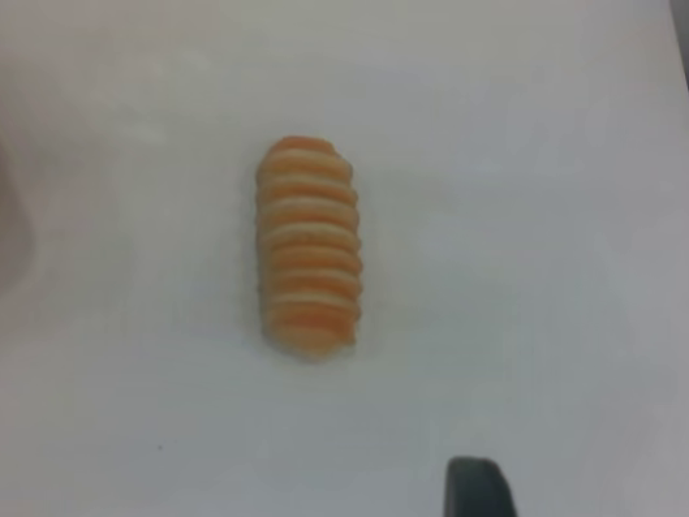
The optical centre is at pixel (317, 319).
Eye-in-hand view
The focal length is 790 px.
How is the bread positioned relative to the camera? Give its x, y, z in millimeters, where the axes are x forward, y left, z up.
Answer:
(470, 6, 60)
